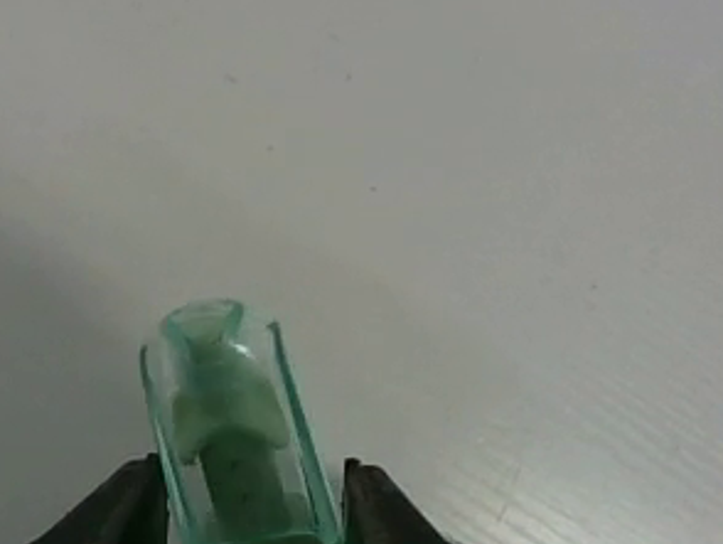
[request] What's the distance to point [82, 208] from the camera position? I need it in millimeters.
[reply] The camera is 268 millimeters from point [82, 208].
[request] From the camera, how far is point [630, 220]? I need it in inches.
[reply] Roughly 10.9 inches.
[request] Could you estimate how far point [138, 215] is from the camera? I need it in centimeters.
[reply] 26.8 centimeters.
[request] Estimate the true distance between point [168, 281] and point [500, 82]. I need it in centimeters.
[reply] 11.0 centimeters
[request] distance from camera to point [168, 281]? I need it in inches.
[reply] Depth: 10.5 inches.
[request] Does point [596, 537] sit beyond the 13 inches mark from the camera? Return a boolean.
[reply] false
